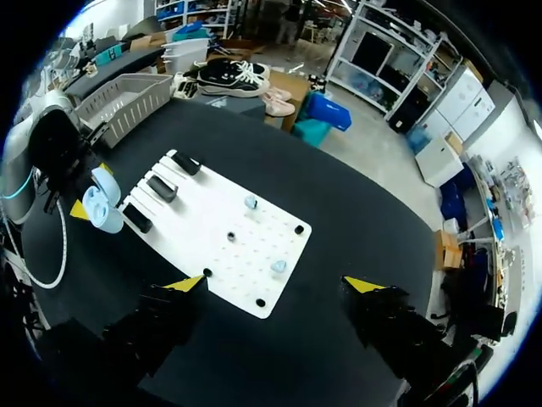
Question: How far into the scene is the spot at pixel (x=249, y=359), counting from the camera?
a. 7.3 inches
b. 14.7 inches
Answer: a.

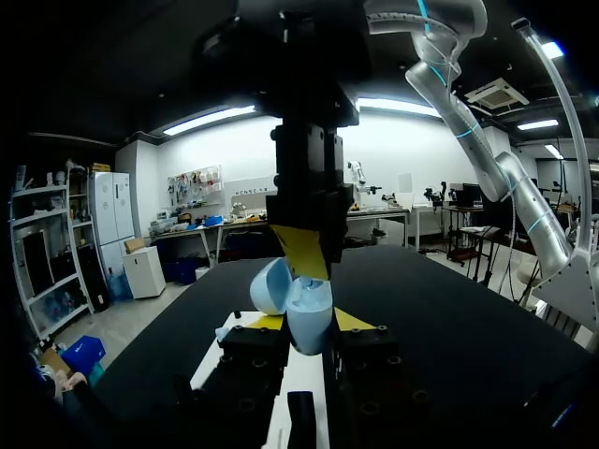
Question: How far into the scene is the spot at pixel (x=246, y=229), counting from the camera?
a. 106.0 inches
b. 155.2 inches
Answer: a.

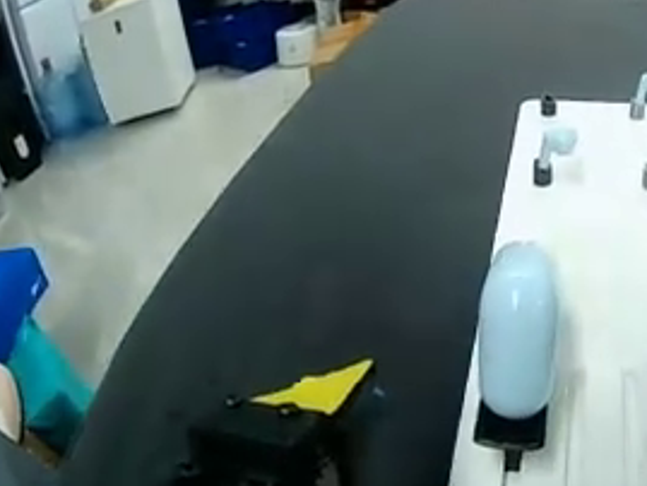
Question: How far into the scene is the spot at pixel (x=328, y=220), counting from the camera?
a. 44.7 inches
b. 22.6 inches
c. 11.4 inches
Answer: c.

